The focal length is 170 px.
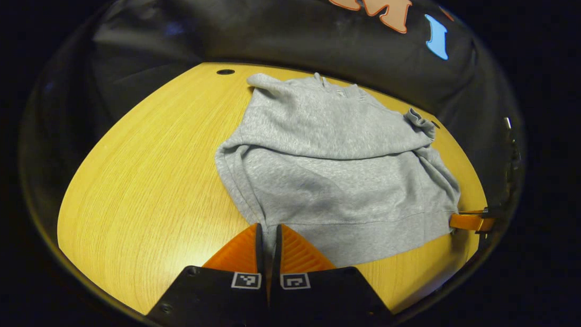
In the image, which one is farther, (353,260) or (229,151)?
(229,151)

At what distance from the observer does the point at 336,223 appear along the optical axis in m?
0.153

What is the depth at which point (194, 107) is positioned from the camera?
0.248 meters

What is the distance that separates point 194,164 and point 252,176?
2.87 inches

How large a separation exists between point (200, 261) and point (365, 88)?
700 millimetres

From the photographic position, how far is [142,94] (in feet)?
1.259

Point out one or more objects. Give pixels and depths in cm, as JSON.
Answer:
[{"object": "yellow wooden table", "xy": [144, 186], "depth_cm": 13.7}, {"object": "black cloth wall", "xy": [277, 33], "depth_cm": 36.1}, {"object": "grey sweatshirt", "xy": [335, 175], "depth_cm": 19.5}]

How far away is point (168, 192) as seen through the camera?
0.143m

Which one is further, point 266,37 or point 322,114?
point 266,37

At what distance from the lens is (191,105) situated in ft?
0.826

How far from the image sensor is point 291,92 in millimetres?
232

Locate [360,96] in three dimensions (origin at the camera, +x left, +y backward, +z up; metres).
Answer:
(-0.178, -0.368, 0.185)

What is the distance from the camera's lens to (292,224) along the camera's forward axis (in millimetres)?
147

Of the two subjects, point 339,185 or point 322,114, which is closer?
point 339,185

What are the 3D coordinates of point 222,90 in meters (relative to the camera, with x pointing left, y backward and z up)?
(0.140, -0.305, 0.174)

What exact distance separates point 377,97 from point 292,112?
45.2 cm

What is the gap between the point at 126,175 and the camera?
135mm

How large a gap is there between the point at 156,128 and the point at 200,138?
86mm
